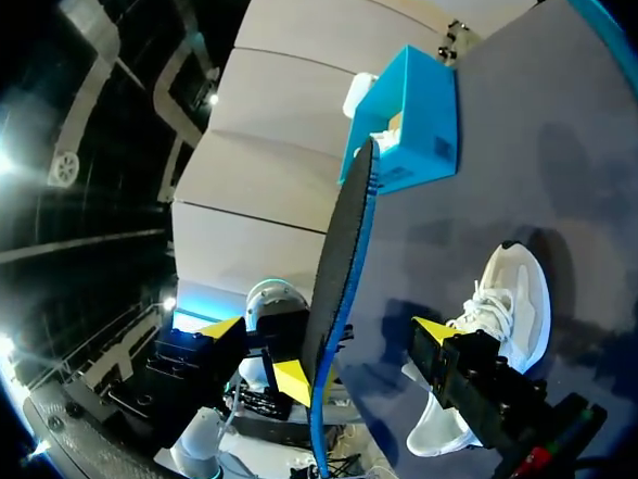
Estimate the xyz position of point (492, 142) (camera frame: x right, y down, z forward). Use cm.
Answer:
(29.7, -16.8, 28.5)

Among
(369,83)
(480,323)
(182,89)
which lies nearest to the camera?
(480,323)

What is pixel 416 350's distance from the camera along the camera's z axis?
9.5cm

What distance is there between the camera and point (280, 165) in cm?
174.6

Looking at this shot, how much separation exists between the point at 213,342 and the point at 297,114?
196.7 centimetres

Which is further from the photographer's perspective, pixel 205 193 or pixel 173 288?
pixel 173 288

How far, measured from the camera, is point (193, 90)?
14.700ft

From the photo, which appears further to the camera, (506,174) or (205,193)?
(205,193)

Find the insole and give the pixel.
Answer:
(341, 265)

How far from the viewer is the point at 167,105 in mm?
3901

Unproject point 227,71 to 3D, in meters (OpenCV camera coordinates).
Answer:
(-0.811, -1.444, 1.461)

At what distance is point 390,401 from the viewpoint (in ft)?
1.326

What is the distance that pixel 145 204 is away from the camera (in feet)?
14.423

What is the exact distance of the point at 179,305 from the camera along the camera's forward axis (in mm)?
1776

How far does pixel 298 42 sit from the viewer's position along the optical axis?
1.369m

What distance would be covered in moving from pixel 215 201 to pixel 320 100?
118.3cm

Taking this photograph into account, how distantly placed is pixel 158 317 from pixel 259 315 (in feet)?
24.587

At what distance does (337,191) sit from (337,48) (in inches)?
49.74
